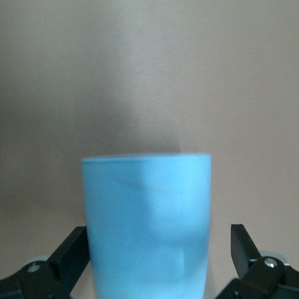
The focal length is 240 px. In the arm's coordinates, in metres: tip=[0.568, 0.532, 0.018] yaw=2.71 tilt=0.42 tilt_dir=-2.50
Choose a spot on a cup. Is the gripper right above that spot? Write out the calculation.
Cup: at (147, 217)
Where the gripper would land: (161, 238)
Error right in the picture ≈ -0.013 m
Error up in the picture ≈ 0.015 m
Picture right, in the arm's axes = (cos(yaw), sin(yaw)) = (cos(2.71), sin(2.71)) = (-0.908, 0.418)
Picture up, in the arm's axes = (-sin(yaw), cos(yaw)) = (-0.418, -0.908)
Move = error right × picture right + error up × picture up = -0.013 × (-0.908, 0.418) + 0.015 × (-0.418, -0.908) = (0.006, -0.019) m
Target = tip + move = (0.568, 0.532) + (0.006, -0.019) = (0.574, 0.513) m
Length of the move = √(0.006² + (-0.019)²) = 0.01992 m
Lined up (within 0.02 m)? 0.01992 < 0.02, so yes
